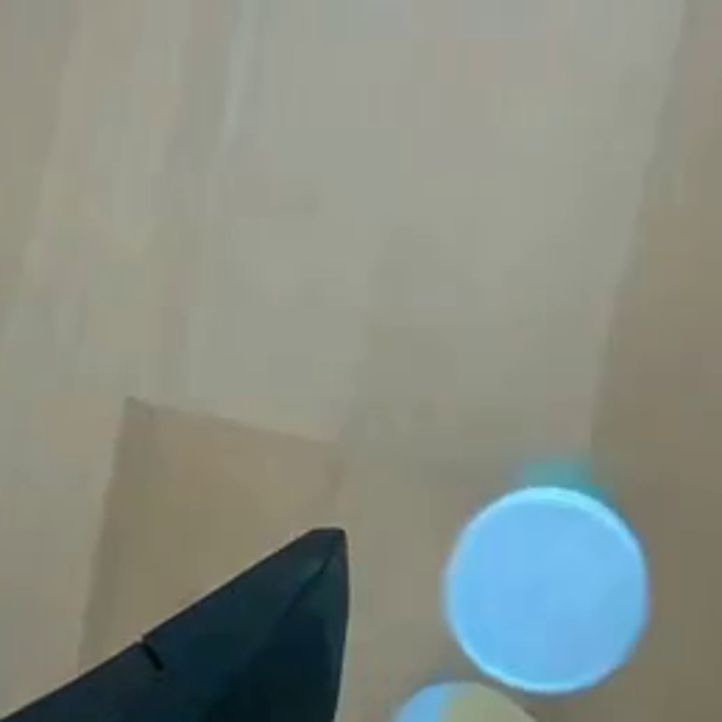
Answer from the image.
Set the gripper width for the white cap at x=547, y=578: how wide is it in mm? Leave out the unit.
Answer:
26
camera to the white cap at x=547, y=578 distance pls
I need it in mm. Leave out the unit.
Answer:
116
